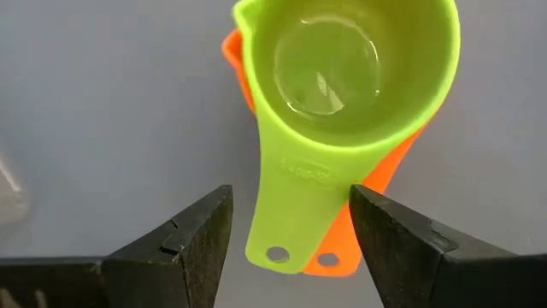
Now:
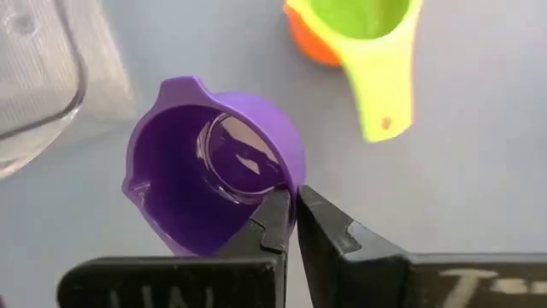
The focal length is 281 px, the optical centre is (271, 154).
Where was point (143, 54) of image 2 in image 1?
[18, 131]
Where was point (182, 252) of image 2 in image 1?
moved
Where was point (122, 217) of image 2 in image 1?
out of view
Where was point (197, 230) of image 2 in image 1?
moved
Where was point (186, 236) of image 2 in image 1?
moved
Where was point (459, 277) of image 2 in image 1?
on the gripper
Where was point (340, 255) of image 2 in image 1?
on the gripper
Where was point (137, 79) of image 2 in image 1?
[20, 164]
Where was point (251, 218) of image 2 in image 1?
on the gripper
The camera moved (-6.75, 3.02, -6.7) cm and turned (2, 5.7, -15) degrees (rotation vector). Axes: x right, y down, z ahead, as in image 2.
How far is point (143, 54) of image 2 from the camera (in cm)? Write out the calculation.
In image 1: (18, 131)
Lens distortion: small
Corrected for the turn = (18, 131) rotated by (-2, -5.7, 15) degrees = (-20, 64)
Disparity in x = -20 - 143 = -163 px
Pixels from centre = -20 - 271 = -291 px
Depth = (focal length * move right - pixels from centre * move ahead) / disparity = (281 * (-6.75) - (-291) * (-6.7)) / (-163) = (-1896.75 - 1949.7) / (-163) = -3846.45 / (-163) = 23.6 cm
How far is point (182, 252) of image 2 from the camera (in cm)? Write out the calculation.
In image 1: it moved, so can't triangulate
Estimated depth: about 12.5 cm
